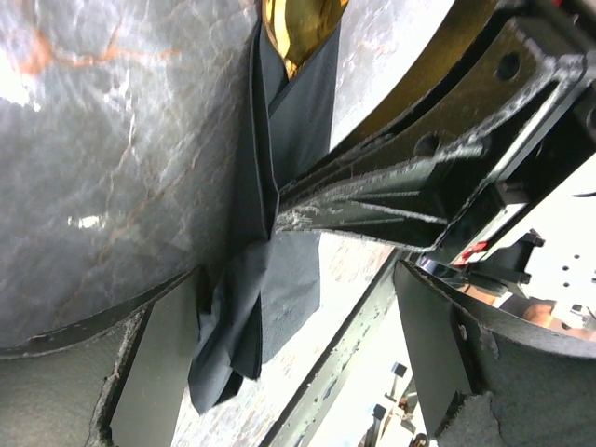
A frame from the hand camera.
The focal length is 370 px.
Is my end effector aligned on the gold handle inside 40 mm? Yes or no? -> No
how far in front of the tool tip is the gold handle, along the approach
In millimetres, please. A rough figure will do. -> Approx. 68 mm
